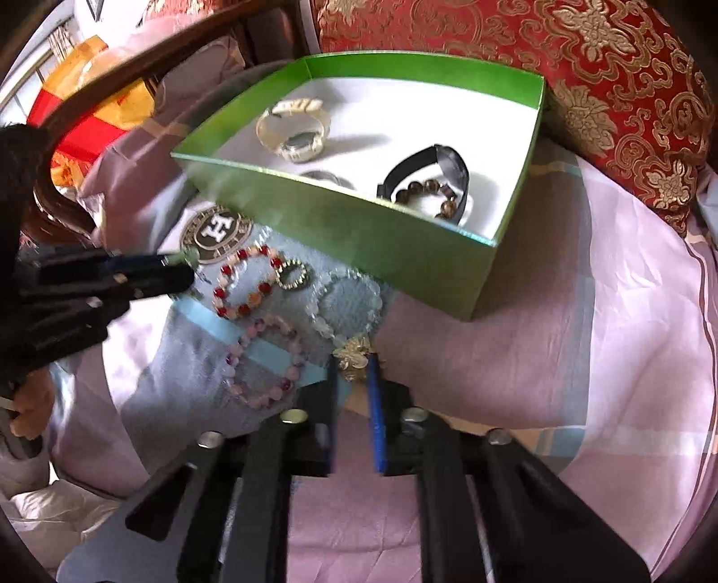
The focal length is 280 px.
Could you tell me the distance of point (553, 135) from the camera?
0.575 feet

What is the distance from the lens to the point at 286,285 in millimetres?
178

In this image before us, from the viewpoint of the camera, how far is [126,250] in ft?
0.781

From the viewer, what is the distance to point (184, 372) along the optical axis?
0.163m

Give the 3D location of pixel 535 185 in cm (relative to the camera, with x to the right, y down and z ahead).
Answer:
(13.9, -8.3, 16.9)

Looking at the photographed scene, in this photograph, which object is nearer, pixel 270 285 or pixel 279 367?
pixel 279 367

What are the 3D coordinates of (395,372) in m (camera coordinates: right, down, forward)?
(0.021, 0.042, 0.140)

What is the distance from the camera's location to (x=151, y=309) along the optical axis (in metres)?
0.197

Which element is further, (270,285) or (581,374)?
(270,285)

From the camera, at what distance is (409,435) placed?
0.243ft

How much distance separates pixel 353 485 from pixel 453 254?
118 mm

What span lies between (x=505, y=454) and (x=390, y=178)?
6.84 inches

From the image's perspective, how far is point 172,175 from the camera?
9.72 inches

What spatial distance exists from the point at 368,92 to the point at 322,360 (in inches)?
11.45

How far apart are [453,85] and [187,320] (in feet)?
1.027

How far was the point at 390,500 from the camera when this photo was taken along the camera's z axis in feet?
0.346

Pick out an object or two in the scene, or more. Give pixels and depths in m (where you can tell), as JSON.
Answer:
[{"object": "gold flower brooch", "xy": [354, 352], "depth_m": 0.138}, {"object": "brown bead bracelet", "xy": [426, 197]}]

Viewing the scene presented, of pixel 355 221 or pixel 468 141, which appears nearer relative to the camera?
pixel 355 221
